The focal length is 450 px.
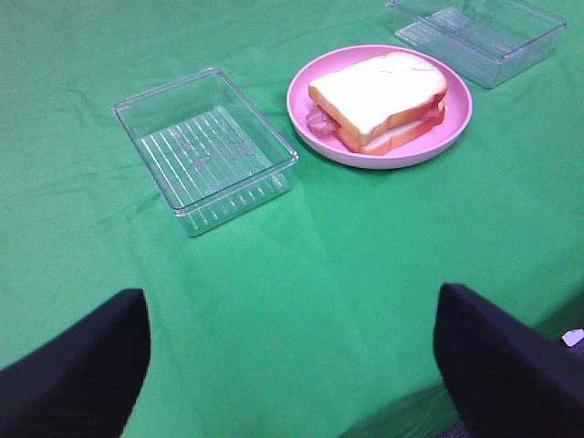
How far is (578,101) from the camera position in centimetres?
54.5

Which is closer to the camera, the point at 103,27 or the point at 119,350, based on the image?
the point at 119,350

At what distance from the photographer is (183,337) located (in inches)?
14.87

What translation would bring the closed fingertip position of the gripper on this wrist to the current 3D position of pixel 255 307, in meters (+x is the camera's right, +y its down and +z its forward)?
(-0.030, 0.062, 0.271)

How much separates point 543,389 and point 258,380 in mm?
305

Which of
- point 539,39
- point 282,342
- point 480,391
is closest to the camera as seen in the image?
point 480,391

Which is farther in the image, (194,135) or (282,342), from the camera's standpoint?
(194,135)

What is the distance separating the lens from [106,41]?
69.4 centimetres

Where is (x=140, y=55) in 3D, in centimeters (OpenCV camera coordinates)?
(-22.0, -21.1, 66.4)

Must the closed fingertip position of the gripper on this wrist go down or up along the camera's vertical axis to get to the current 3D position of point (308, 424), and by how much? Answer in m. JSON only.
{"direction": "down", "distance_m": 0.132}

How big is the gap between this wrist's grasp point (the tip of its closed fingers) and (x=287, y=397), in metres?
0.25

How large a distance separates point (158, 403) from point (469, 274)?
0.920 ft

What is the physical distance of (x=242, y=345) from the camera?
0.37 metres

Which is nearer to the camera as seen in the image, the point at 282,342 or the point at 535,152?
the point at 282,342

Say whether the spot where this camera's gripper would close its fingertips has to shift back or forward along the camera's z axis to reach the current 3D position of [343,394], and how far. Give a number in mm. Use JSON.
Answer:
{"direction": "forward", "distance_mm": 222}

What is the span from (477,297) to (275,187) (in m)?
0.36

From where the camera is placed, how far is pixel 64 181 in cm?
50.3

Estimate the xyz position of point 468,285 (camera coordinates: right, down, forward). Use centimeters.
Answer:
(15.6, 7.5, 39.7)

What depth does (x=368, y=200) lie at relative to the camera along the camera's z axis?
0.46 m

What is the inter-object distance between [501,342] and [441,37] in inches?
23.17

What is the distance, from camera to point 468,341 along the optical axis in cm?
10.2

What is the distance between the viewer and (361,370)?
0.35 meters

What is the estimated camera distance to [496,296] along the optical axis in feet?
1.28

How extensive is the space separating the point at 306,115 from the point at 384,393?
32.0 centimetres

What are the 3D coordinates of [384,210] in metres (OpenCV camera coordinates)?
(0.095, 0.011, 0.454)

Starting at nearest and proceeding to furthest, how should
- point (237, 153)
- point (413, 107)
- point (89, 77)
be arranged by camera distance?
point (413, 107) → point (237, 153) → point (89, 77)

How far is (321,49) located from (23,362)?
2.049 ft
